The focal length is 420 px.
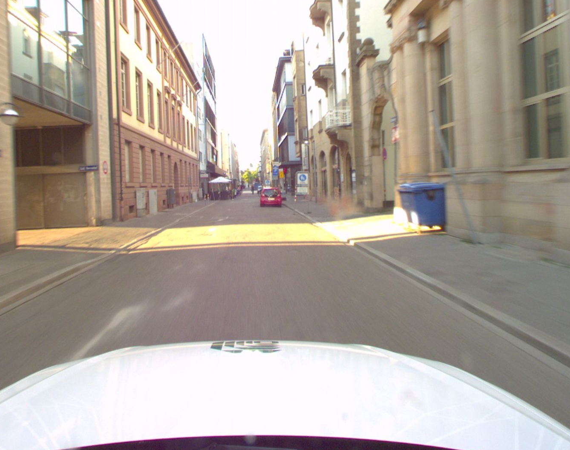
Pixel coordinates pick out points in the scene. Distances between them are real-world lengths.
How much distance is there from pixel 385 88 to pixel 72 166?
1310cm

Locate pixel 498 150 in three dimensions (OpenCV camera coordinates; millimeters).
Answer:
(4547, -1621, 9424)

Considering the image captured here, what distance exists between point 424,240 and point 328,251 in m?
2.46

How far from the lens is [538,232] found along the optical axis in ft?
27.4

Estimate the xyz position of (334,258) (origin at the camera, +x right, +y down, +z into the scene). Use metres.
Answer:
(1.00, 0.67, 9.13)

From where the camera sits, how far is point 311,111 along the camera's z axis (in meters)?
33.1

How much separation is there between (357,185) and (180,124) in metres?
22.3

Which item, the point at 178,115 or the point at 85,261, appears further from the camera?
the point at 178,115

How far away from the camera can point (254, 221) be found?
18.2 m

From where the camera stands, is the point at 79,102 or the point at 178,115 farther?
the point at 178,115

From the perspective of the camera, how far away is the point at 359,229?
1388cm

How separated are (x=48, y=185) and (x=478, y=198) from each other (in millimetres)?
15634

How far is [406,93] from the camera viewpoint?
1321cm

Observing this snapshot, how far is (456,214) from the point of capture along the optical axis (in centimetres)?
1051

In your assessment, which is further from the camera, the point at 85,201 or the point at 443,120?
the point at 85,201

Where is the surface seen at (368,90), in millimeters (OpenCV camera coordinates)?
(3708, -6075, 18911)

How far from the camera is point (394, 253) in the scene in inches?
361

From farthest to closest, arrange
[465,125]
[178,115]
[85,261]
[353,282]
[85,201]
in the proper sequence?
[178,115] > [85,201] > [465,125] > [85,261] > [353,282]

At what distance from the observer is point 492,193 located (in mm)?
9400

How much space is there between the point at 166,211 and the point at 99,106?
12.1 meters

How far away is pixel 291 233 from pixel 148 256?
541 cm

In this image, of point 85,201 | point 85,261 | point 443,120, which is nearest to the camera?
point 85,261

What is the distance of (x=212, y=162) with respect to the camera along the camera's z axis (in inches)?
2533
